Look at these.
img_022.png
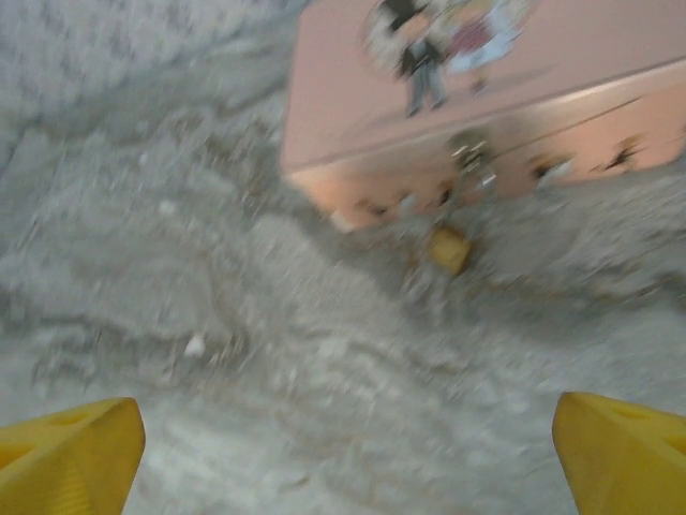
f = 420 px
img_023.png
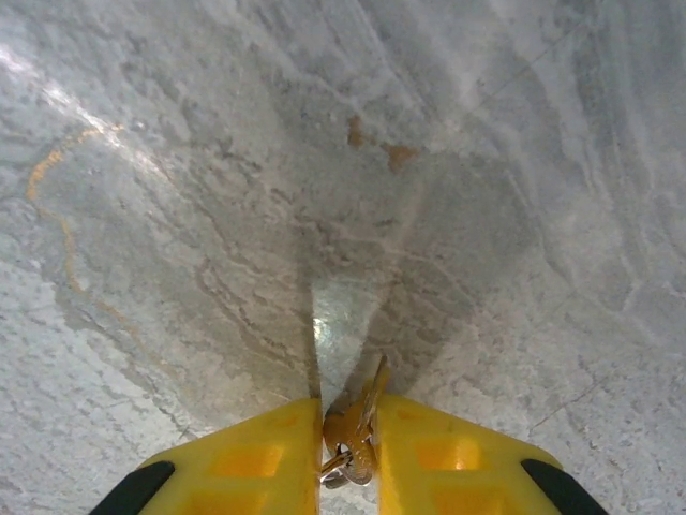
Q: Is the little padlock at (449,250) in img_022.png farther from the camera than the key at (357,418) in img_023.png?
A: Yep.
